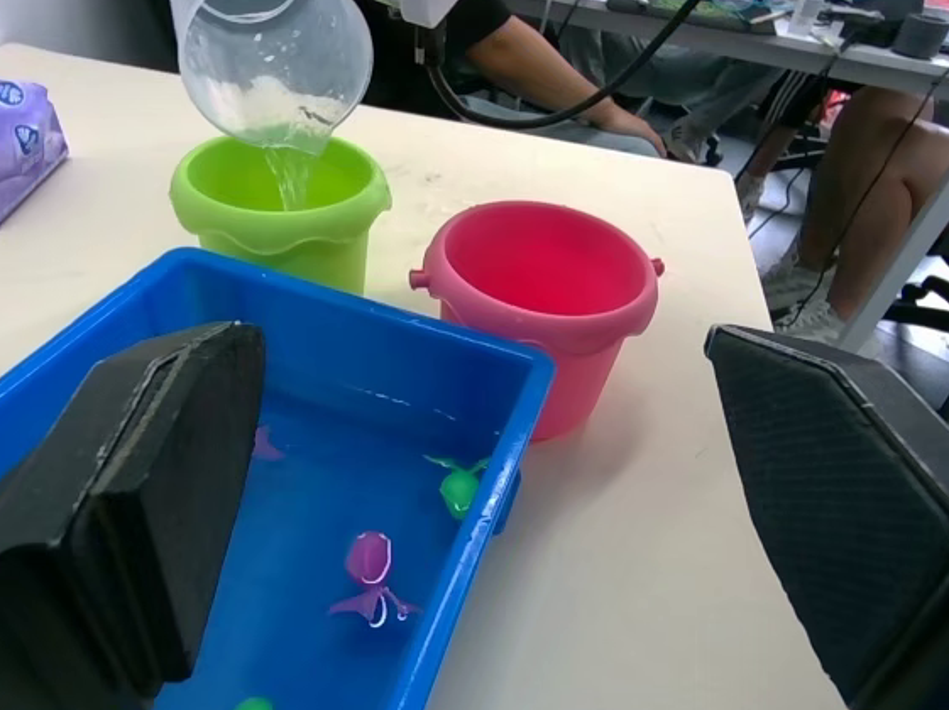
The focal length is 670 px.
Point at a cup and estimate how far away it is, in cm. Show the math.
Pixel: (274, 51)
Opposite edges: (180, 64), (371, 64)
Apparent span = 371 - 180 = 191 px
Actual span ≈ 9.3 cm
Depth = focal length × actual span / apparent span = 670 × 9.3 / 191 = 32.6 cm
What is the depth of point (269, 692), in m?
0.228
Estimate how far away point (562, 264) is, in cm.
37.1
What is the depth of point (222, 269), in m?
0.311
